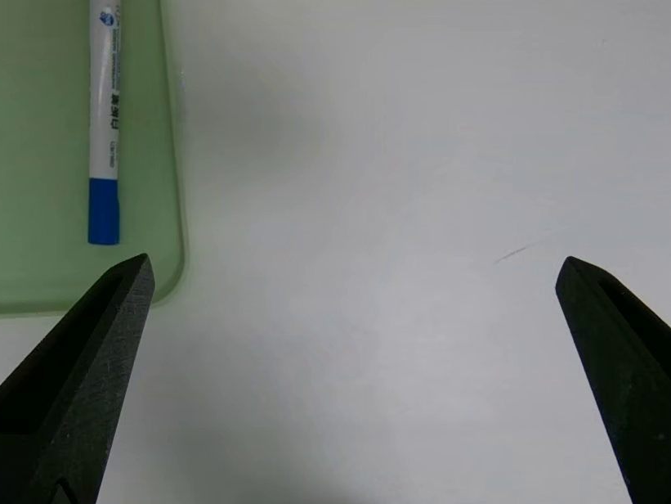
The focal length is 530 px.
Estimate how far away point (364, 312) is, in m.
0.338
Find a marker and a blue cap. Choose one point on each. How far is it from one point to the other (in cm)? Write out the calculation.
Marker: pixel (109, 38), depth ≈ 28.4 cm
Blue cap: pixel (105, 215), depth ≈ 30.5 cm
Offset across the image ≈ 9.3 cm
Depth offset = 30.5 - 28.4 = 2.1 cm
Distance = √(offset across the image² + depth offset²) = √(9.3² + 2.1²) = 9.5 cm
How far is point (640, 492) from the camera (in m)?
0.088
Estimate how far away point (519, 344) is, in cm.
34.6
